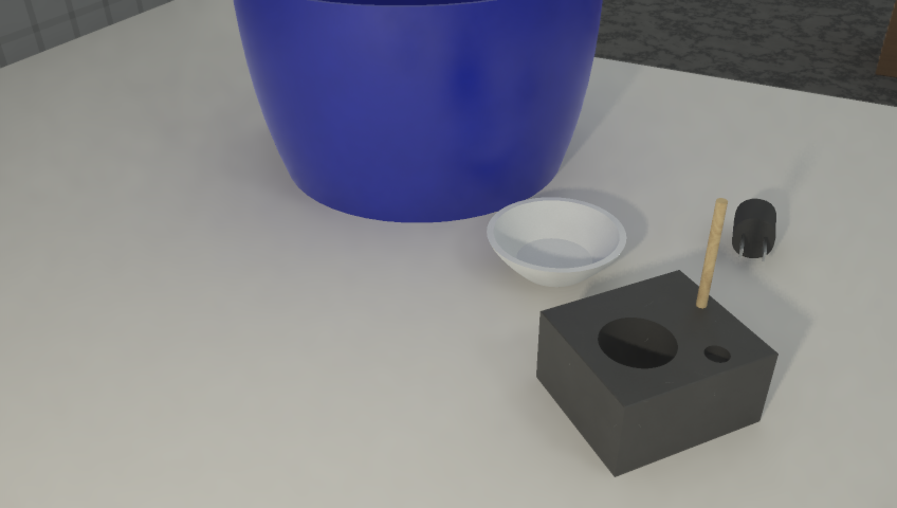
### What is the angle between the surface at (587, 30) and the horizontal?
88°

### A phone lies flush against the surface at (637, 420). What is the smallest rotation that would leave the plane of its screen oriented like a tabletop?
90°

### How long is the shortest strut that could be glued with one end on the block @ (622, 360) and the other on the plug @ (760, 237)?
7.6 centimeters

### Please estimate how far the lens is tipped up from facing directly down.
56°

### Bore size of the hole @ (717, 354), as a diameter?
1.1 centimeters

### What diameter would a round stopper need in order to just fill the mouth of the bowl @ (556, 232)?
7.3 centimeters

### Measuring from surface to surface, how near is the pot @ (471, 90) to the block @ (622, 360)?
13.8 centimeters

